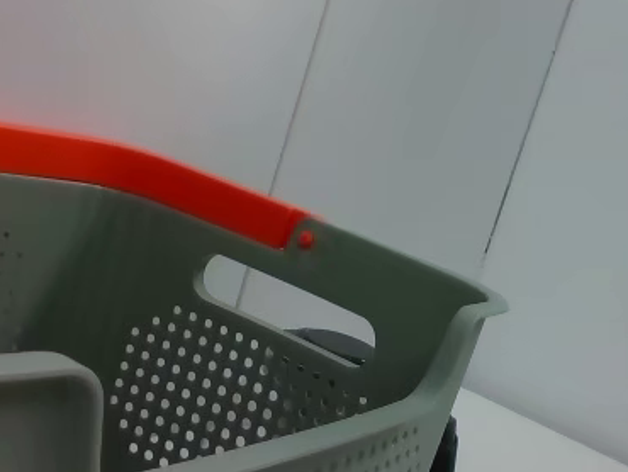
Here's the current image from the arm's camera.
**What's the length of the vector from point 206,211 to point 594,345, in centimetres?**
About 54.9 centimetres apart.

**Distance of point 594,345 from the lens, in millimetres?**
976 millimetres from the camera.

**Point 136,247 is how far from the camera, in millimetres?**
That's 561 millimetres.

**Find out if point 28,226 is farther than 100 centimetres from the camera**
no

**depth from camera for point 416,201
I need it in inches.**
36.7 inches.

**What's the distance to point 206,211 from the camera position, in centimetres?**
Looks like 55.0 centimetres.

